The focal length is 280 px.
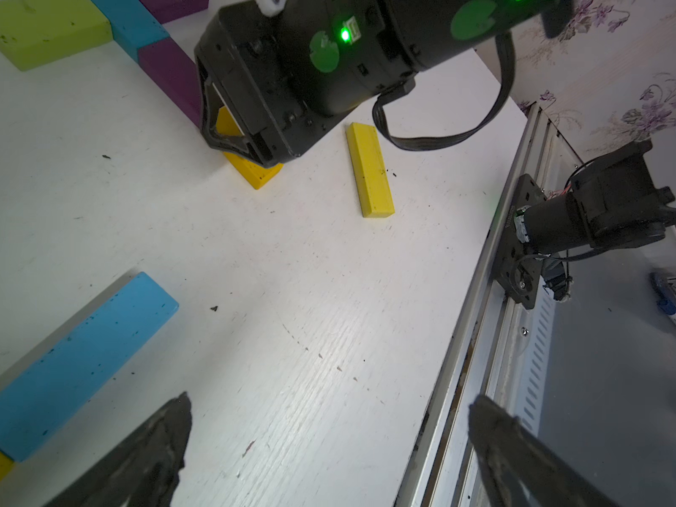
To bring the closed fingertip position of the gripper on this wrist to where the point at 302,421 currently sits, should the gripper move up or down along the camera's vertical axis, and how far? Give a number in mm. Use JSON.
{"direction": "down", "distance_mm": 59}

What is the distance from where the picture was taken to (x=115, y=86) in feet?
0.631

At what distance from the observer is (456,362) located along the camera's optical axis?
280 millimetres

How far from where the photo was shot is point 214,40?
0.418 feet

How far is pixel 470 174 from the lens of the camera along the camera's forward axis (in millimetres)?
384

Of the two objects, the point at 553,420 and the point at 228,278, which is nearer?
the point at 228,278

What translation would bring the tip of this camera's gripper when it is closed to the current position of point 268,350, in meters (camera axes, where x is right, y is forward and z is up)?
(-0.046, 0.102, -0.014)

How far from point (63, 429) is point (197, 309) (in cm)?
8.0

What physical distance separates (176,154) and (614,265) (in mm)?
704

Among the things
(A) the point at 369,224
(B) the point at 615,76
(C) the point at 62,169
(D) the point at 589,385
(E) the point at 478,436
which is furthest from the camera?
(B) the point at 615,76

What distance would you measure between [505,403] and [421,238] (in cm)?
17.9

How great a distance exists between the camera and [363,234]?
0.872ft

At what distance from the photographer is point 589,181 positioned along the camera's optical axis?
324 mm

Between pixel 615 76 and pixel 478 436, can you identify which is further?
pixel 615 76

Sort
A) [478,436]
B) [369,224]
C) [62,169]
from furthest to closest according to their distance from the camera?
[369,224]
[62,169]
[478,436]

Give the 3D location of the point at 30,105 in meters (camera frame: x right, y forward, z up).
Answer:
(-0.187, 0.166, 0.084)

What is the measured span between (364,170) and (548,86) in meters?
0.506

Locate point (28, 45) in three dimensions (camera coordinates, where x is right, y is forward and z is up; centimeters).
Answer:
(-18.4, 16.2, 11.5)

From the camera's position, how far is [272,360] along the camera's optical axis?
7.79 inches

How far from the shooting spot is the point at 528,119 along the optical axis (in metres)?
0.535

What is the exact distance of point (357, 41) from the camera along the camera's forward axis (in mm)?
124

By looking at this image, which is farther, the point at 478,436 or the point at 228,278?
the point at 228,278

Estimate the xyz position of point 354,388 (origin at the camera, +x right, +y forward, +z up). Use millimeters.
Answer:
(13, 223, -98)

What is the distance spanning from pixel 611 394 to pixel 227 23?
581 mm

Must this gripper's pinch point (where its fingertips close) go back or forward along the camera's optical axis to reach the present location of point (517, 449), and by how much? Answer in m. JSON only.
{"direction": "back", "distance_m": 0.023}

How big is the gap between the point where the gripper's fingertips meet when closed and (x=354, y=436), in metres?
0.141
